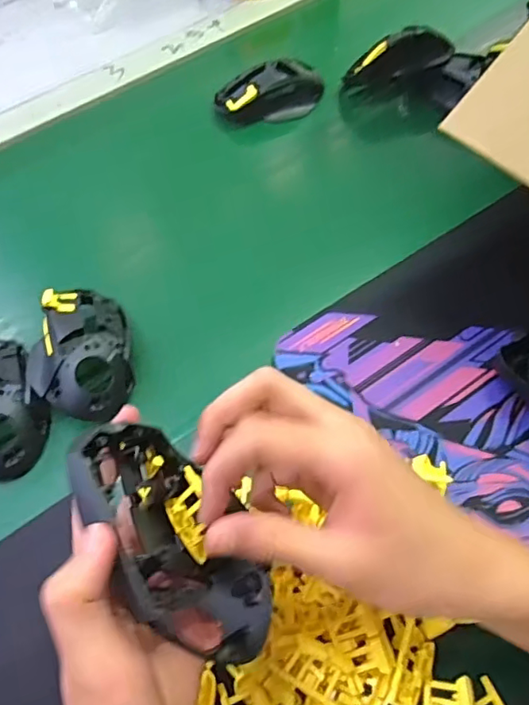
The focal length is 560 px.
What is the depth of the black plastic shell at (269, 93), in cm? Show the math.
Opposite edges: (213, 105), (324, 83)
Physical span ≈ 11.6 cm
Apparent span = √((324 - 213)² + (105 - 83)²) = 113 px
Depth = focal length · physical span / apparent span = 560 · 11.6 / 113 = 57.5 cm
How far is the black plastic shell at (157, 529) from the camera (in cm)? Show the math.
Opposite edges: (90, 432), (251, 660)
Physical span ≈ 12.6 cm
Apparent span = √((251 - 90)² + (660 - 432)²) = 279 px
Depth = focal length · physical span / apparent span = 560 · 12.6 / 279 = 25.3 cm
